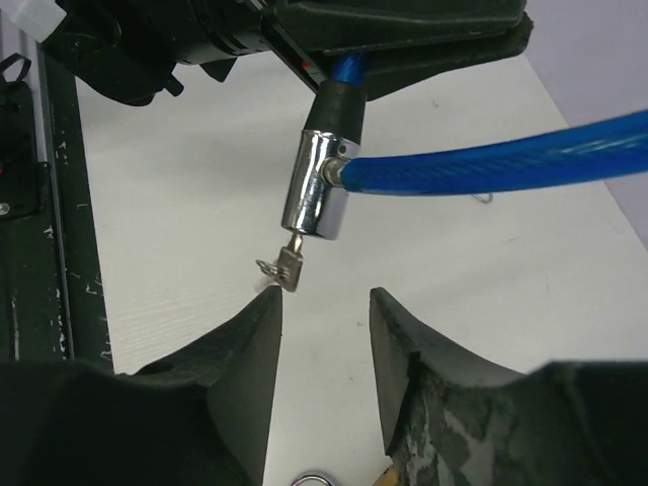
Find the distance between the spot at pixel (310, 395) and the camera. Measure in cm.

42.6

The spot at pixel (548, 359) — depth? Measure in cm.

47.6

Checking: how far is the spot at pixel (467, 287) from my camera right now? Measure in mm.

497

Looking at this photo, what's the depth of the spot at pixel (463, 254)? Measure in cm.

51.3

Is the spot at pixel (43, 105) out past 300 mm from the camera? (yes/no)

yes

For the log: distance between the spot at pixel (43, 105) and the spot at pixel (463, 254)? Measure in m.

0.584

